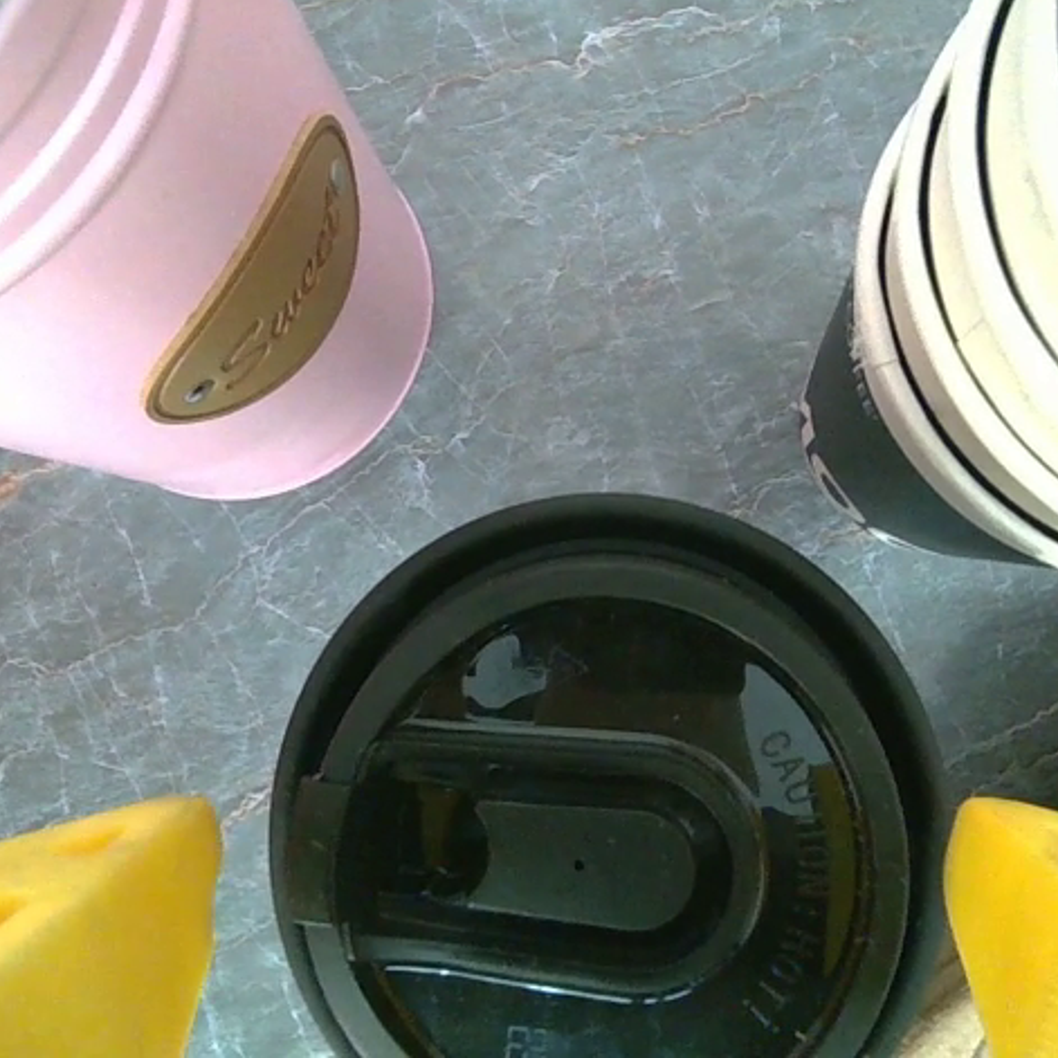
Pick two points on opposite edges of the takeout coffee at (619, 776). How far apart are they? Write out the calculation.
Actual size ≈ 8.4 cm
Opposite edges: (275, 776), (937, 776)
Size in the image = 937 - 275 = 662 px
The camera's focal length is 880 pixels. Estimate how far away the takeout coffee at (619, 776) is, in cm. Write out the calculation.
Depth = focal length × actual size / size in the image = 880 × 8.4 / 662 = 11.2 cm
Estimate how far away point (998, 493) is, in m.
0.116
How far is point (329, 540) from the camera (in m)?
0.230
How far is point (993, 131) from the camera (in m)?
0.084
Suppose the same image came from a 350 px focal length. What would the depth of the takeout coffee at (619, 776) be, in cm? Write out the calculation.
Depth = focal length × actual size / size in the image = 350 × 8.4 / 662 = 4.4 cm
